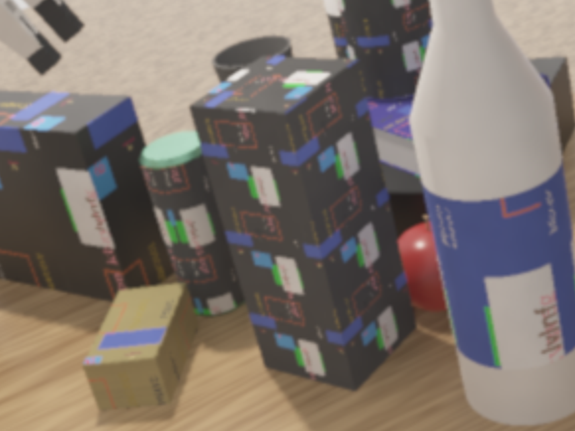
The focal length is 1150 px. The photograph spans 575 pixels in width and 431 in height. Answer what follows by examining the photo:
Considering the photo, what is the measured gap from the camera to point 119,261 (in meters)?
0.89

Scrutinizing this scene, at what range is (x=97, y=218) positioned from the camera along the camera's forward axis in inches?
34.33

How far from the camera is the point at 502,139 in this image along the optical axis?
1.957 ft

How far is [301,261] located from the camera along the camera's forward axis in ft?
2.33

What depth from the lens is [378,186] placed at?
736 millimetres

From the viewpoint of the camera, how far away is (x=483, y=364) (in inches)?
26.44

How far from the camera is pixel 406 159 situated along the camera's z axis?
2.787 feet

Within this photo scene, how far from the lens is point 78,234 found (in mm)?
898
